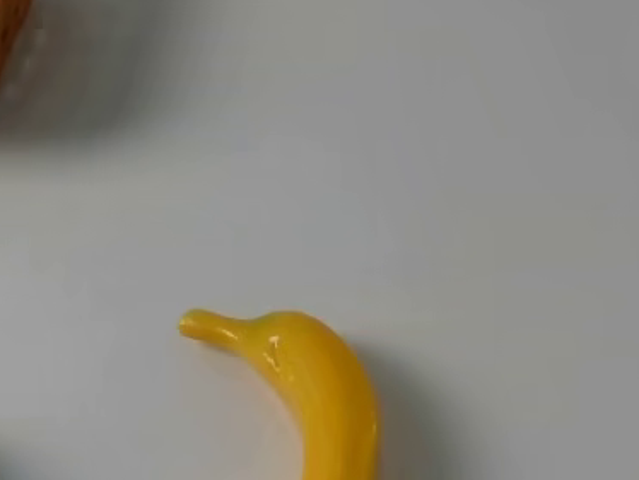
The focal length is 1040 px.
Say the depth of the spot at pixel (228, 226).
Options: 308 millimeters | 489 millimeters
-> 489 millimeters
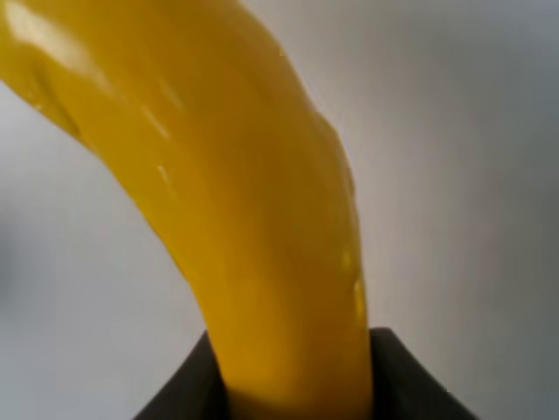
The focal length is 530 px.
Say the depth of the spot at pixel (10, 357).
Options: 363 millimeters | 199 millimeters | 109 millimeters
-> 199 millimeters
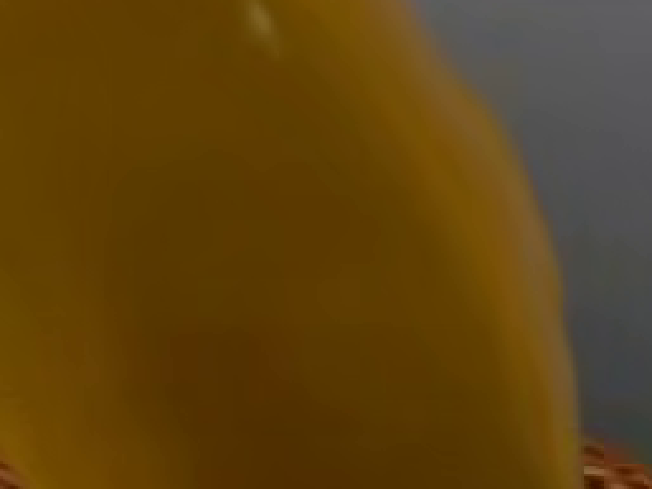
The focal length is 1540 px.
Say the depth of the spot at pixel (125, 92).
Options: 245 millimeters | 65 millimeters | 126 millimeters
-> 65 millimeters
